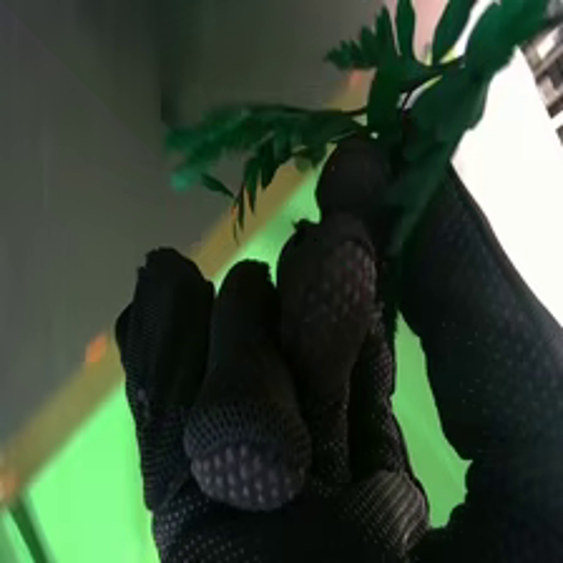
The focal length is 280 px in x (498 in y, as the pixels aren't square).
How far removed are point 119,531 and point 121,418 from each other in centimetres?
24.0

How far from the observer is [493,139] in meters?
2.415

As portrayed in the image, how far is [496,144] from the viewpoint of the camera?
241.0 cm

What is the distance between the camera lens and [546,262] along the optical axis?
228.3 cm

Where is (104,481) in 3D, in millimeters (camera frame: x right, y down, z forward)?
(-705, 444, 1102)

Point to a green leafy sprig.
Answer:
[433,106]

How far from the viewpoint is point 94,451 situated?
1109 mm

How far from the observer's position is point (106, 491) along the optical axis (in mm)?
1099

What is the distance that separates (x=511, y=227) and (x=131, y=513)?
2856 mm

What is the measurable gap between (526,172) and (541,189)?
5.66 inches

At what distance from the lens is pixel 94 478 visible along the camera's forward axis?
109.9cm

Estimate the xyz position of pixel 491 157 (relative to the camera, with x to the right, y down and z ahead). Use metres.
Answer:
(1.761, -0.588, 2.393)

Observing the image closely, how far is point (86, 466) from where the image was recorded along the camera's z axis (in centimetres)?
110.1

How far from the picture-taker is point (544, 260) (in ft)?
7.497

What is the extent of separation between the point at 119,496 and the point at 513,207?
2962 mm
